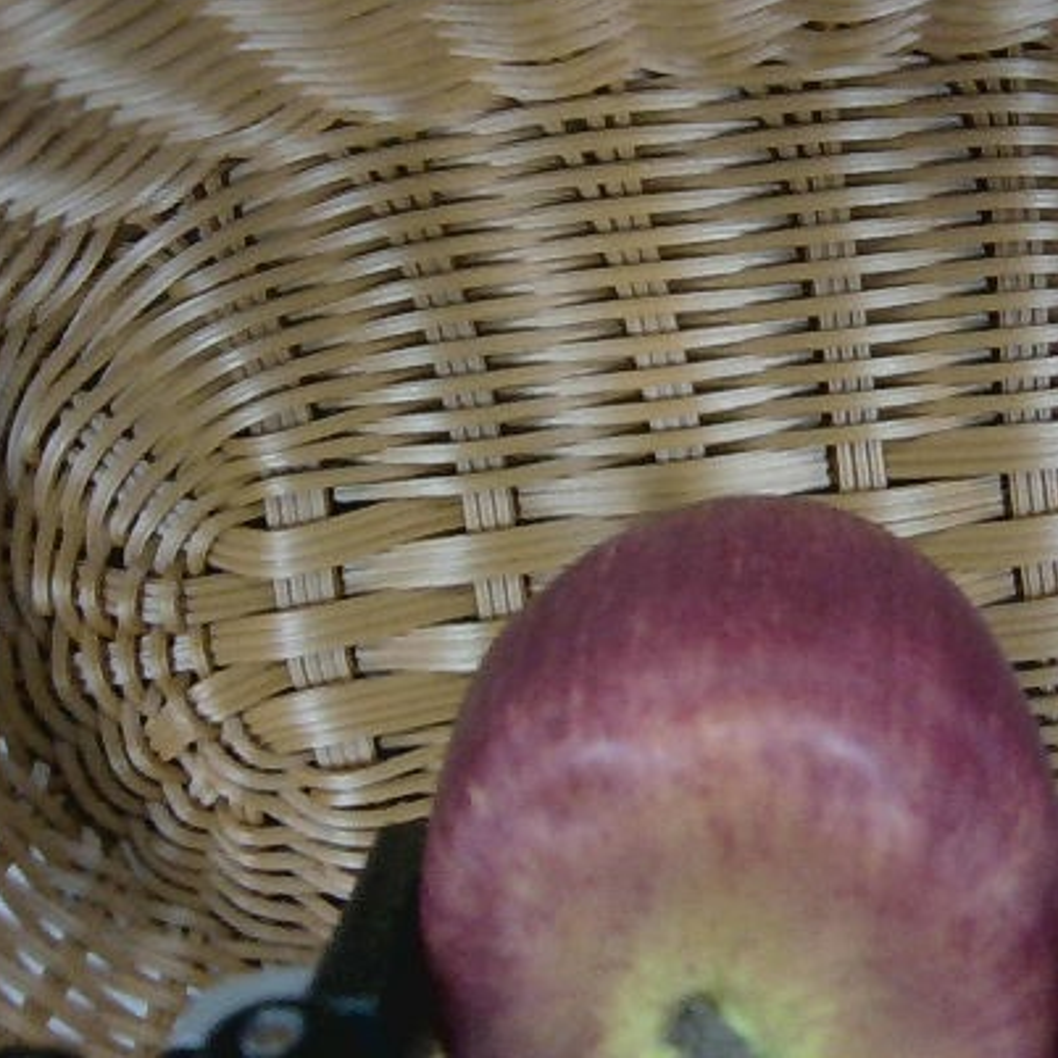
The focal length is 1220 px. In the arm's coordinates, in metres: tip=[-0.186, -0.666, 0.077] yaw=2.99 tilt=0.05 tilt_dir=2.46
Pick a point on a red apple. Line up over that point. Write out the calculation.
Red apple: at (748, 819)
Spot straight below the gripper: (735, 866)
Error right in the picture ≈ -0.003 m
Error up in the picture ≈ 0.025 m
Picture right, in the arm's axes = (cos(yaw), sin(yaw)) = (cos(2.99), sin(2.99)) = (-0.989, 0.151)
Picture up, in the arm's axes = (-sin(yaw), cos(yaw)) = (-0.151, -0.989)
Move = error right · picture right + error up · picture up = -0.003 · (-0.989, 0.151) + 0.025 · (-0.151, -0.989) = (-0.001, -0.025) m
Target = tip + move = (-0.186, -0.666) + (-0.001, -0.025) = (-0.187, -0.691) m
Distance to move = √((-0.001)² + (-0.025)²) = 0.025 m
Lined up to begin with (within 0.02 m)? 0.025 ≥ 0.02, so no
